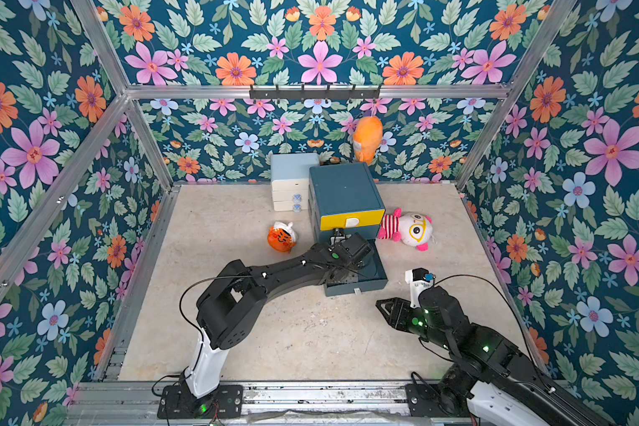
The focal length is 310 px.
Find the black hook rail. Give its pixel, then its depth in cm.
(277, 94), 93.8 cm
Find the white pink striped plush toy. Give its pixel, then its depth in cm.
(416, 230), 99.1 cm
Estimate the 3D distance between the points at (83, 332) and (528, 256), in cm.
127.2
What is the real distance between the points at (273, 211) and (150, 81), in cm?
57.2
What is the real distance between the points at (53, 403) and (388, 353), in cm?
81.9
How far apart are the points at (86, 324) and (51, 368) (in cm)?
13.0
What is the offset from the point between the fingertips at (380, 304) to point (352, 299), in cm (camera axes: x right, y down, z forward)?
-4.7, 3.0, 14.7
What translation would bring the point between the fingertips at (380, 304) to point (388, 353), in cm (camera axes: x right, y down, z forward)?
3.3, 14.9, 5.1
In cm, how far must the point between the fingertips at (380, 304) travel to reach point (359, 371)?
18.9
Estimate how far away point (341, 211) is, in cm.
84.0
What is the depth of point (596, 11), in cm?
70.0
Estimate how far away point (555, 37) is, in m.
0.81
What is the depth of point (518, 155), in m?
0.94
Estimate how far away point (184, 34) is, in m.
0.83
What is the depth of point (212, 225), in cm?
110.5
